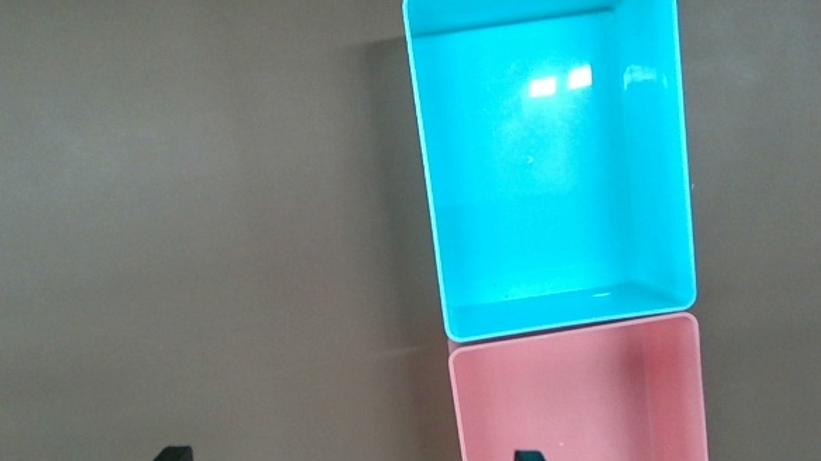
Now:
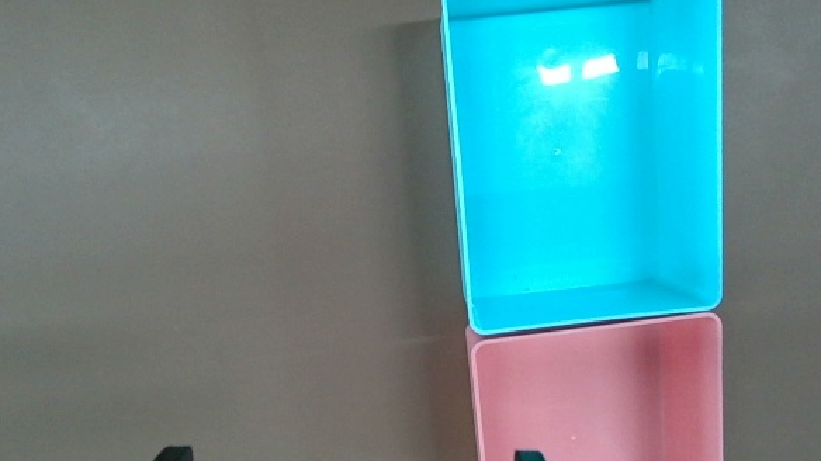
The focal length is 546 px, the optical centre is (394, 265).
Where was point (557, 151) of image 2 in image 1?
[529, 159]
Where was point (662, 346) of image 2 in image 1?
[642, 347]
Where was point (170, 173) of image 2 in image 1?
[152, 195]
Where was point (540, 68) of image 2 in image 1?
[509, 79]
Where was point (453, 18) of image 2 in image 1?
[418, 35]
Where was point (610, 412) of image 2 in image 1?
[596, 416]
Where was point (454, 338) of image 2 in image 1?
[436, 347]
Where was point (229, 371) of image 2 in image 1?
[215, 388]
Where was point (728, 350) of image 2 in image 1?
[711, 350]
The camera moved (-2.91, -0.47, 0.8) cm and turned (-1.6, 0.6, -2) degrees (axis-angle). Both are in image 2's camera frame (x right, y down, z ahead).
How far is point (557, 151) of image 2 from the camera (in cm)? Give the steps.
Same point in image 1: (529, 159)
Lens distortion: small
Without the rotation = (529, 159) rotated by (1.6, -0.6, 2) degrees = (528, 148)
Disparity in x = 528 - 557 = -29 px
Pixels from centre = 528 - 394 = 134 px
Depth = (focal length · move right - pixels from centre · move ahead) / disparity = (546 · (-2.91) - 134 · 0.8) / (-29) = (-1588.86 - 107.2) / (-29) = -1696.06 / (-29) = 58.5 cm
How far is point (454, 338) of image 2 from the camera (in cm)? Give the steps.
Same point in image 1: (436, 347)
Lens distortion: small
Without the rotation = (436, 347) rotated by (1.6, -0.6, 2) degrees = (427, 333)
Disparity in x = 427 - 454 = -27 px
Pixels from centre = 427 - 394 = 33 px
Depth = (focal length · move right - pixels from centre · move ahead) / disparity = (546 · (-2.91) - 33 · 0.8) / (-27) = (-1588.86 - 26.4) / (-27) = -1615.26 / (-27) = 59.8 cm
